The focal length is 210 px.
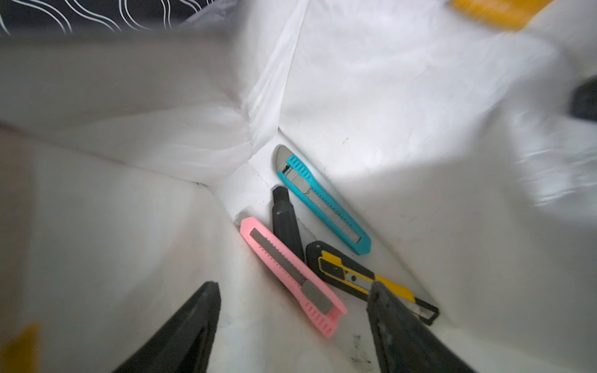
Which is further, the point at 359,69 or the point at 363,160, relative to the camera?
the point at 363,160

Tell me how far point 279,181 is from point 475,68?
0.205m

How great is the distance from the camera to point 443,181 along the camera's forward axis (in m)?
0.178

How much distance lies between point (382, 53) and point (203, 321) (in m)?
0.165

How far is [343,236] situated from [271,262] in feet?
0.289

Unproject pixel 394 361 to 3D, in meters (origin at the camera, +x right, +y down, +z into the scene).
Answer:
(0.037, 0.064, 0.077)

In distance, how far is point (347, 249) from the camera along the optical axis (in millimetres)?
251

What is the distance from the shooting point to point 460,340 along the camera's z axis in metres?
0.217

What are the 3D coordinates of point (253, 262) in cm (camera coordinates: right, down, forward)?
(-4.2, 8.3, 21.6)

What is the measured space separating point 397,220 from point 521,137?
0.401 ft

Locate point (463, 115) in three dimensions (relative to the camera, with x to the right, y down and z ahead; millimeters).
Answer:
(116, -40, 144)

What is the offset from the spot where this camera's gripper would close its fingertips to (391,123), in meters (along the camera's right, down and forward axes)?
(0.082, -0.093, 0.081)

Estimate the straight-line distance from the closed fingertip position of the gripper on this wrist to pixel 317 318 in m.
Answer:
0.143

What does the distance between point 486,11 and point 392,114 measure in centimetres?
7.8

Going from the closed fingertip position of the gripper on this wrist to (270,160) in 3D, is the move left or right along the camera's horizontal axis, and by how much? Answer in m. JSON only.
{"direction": "left", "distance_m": 0.032}

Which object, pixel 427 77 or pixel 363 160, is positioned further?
pixel 363 160

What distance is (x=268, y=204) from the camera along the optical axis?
0.264 m

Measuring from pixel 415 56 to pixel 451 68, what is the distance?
2.3 cm

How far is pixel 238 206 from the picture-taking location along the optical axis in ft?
0.867

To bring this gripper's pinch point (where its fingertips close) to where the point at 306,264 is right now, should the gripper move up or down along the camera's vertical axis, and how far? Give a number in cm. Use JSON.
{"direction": "down", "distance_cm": 4.2}

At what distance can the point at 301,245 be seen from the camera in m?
0.241

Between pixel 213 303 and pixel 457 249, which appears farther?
pixel 457 249

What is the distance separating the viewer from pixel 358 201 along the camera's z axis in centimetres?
24.5

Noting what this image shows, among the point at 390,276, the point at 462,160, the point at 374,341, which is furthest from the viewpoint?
the point at 390,276

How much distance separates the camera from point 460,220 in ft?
0.590

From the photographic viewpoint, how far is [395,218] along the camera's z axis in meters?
0.224

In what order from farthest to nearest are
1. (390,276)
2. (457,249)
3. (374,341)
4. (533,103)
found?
(390,276), (457,249), (533,103), (374,341)
